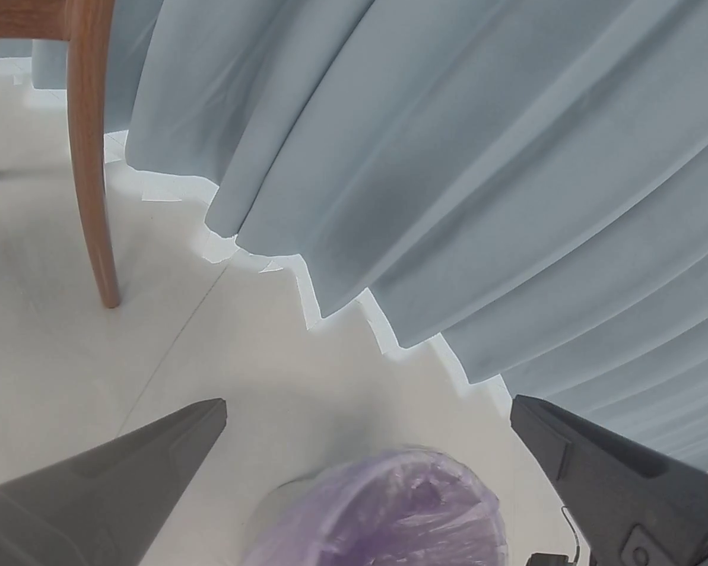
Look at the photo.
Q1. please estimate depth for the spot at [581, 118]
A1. About 32.1cm

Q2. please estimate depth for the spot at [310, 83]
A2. About 30.3cm

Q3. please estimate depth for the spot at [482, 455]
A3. About 62.8cm

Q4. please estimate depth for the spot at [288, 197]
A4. About 44.2cm

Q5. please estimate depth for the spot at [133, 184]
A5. About 48.0cm

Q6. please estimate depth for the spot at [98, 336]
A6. About 35.4cm

